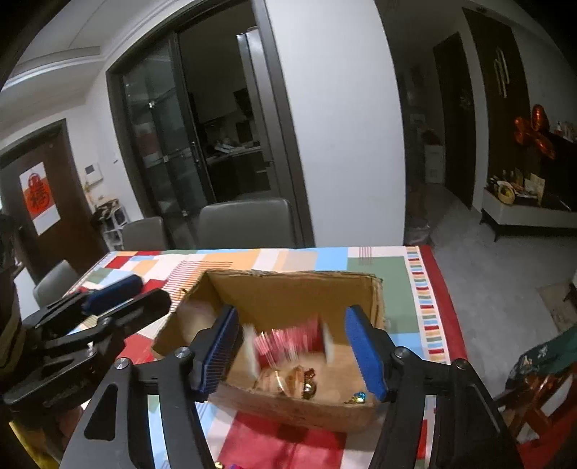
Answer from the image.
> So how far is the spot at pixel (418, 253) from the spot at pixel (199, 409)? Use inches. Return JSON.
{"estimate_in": 21.7}
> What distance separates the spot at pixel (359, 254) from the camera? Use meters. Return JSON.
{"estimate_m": 0.522}
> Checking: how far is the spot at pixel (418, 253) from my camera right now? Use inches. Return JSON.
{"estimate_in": 18.7}
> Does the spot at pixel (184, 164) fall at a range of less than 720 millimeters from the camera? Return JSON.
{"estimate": false}
